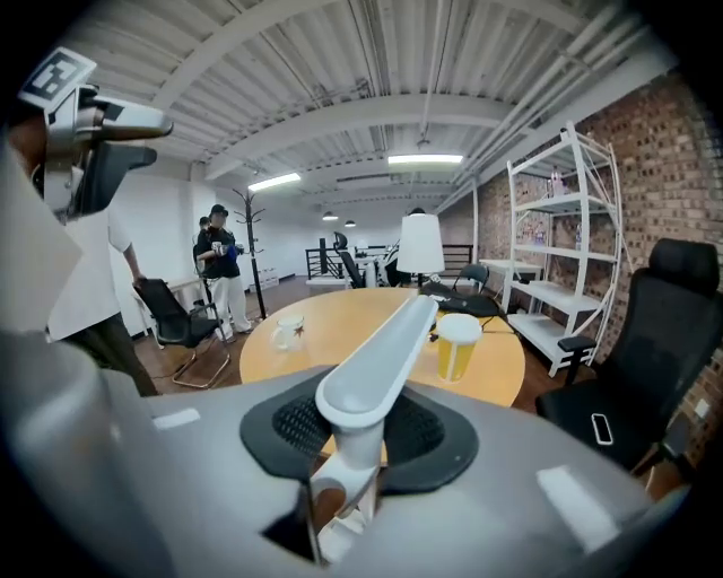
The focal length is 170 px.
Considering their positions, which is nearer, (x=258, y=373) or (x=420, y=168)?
(x=258, y=373)

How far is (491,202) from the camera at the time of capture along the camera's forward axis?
2.637 m

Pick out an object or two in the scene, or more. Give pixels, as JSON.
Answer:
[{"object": "handle", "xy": [380, 361]}]

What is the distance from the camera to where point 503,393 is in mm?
250

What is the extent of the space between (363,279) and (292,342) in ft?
4.052

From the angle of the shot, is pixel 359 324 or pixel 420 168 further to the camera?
pixel 420 168

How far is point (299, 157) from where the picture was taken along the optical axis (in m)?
2.831

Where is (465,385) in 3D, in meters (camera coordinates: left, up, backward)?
(-0.215, -0.212, -0.294)

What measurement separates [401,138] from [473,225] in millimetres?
2545

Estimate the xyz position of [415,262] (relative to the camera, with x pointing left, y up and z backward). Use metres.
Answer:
(-0.147, 0.063, -0.472)

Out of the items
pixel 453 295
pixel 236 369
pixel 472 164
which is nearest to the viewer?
pixel 453 295

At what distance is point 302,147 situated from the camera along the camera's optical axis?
2.478 m

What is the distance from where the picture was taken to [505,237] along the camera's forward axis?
2.367 metres

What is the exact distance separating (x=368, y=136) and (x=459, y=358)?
10.963ft

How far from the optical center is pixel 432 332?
1.710 feet

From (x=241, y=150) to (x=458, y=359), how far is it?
11.439ft

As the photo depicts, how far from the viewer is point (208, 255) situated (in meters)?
1.355

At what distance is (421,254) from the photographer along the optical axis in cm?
46.4
